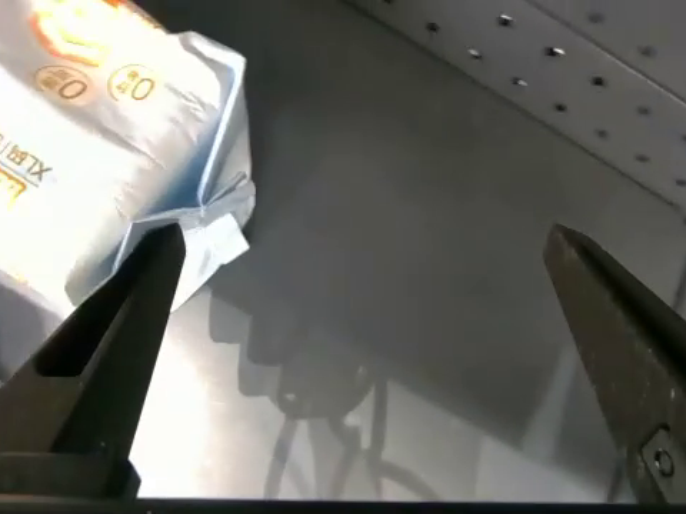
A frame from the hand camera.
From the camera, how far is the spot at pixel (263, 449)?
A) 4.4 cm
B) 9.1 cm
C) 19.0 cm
C
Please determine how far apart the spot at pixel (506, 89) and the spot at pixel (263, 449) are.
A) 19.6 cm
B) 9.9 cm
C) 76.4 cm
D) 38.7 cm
A
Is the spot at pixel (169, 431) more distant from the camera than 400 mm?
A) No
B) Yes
A
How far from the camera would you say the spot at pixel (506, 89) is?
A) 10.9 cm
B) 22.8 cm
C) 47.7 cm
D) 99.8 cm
B
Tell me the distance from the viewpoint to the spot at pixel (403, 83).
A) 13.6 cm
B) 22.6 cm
B
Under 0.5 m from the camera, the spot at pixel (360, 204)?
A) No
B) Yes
B
